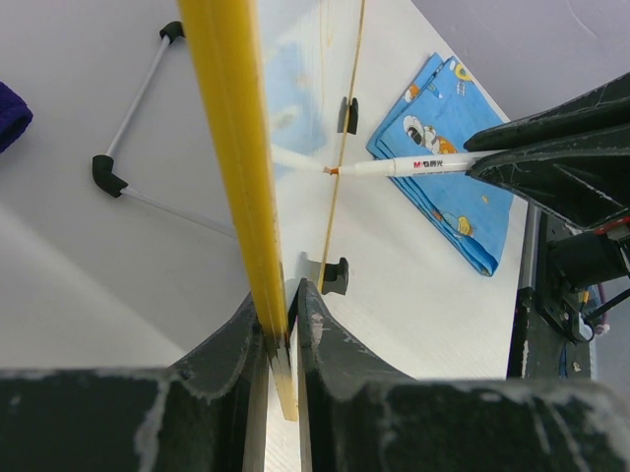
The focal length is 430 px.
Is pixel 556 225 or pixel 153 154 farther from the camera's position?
pixel 556 225

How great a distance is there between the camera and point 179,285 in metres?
0.237

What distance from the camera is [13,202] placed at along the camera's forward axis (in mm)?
199

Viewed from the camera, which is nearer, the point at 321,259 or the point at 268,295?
the point at 268,295

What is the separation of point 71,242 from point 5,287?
37mm

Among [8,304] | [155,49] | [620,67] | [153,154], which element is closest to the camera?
[8,304]

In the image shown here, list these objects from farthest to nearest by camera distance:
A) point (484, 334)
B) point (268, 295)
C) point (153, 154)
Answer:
point (484, 334) > point (153, 154) > point (268, 295)

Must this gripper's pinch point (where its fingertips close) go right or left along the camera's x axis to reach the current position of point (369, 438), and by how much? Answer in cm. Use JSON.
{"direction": "right", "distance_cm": 1.6}

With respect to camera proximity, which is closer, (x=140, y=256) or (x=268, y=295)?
(x=268, y=295)

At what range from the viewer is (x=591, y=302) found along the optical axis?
0.559 m

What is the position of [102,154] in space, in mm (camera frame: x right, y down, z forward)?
(-123, -47, 237)

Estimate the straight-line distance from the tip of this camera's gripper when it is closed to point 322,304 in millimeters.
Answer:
30

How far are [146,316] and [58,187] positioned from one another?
0.083 metres

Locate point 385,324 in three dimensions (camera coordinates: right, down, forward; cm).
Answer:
(5.3, 6.8, 32.8)

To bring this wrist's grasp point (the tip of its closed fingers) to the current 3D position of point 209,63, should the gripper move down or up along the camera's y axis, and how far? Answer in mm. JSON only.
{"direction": "up", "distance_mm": 39}

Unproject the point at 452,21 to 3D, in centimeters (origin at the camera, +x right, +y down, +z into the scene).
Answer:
(21.9, -34.5, 69.4)

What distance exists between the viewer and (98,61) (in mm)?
261

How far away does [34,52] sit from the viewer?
0.774ft

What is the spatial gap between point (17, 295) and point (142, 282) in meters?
0.058

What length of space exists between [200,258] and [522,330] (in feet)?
1.157

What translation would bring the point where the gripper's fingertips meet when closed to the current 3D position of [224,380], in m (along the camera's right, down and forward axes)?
(-0.003, 0.005, -0.078)

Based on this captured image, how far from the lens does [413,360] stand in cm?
33.2

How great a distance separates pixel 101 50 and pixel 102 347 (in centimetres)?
19.0

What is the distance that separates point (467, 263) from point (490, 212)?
83 mm

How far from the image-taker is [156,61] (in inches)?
11.31

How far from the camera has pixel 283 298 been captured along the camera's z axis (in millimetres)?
98

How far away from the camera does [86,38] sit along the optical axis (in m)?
0.261
